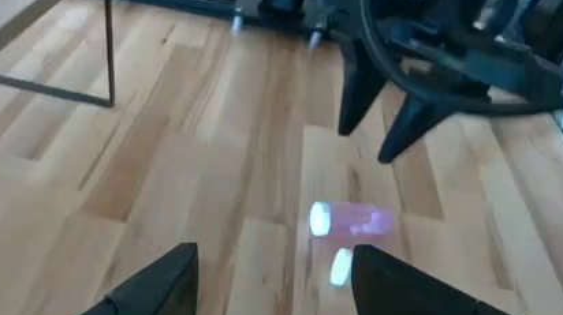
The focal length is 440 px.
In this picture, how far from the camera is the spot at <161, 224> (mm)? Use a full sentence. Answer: Relative to the camera, the spot at <161, 224> sits at a depth of 329 mm.
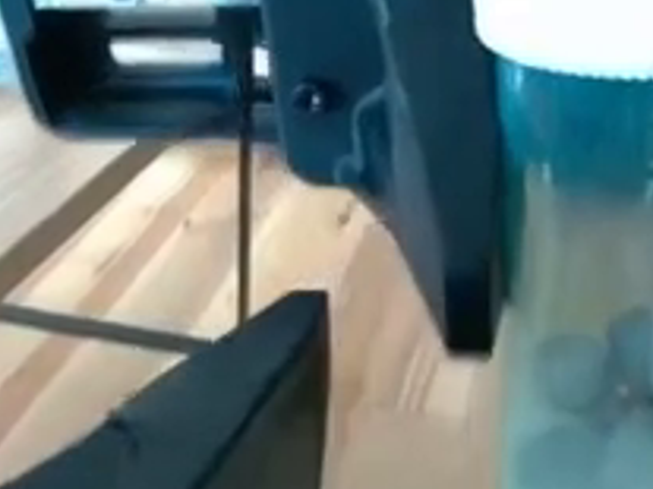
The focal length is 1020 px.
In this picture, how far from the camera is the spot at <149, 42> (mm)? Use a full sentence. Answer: Relative to the camera, the spot at <149, 42> sits at a depth of 165 mm.
